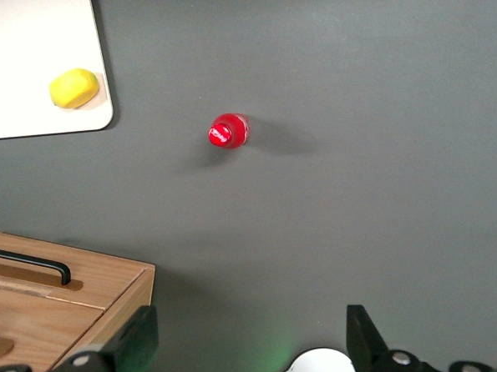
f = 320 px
Input: Which way and how far, horizontally and vertically, to line the fingers up with the bottle at x=230, y=128 (m)? No need to be exact. Number only. Positive means right and up.
Output: (-0.04, 0.11)
Input: Tool tip moves 0.2 m along its heading. Still short of the bottle at x=230, y=128 afterwards? Return a boolean.
Output: True
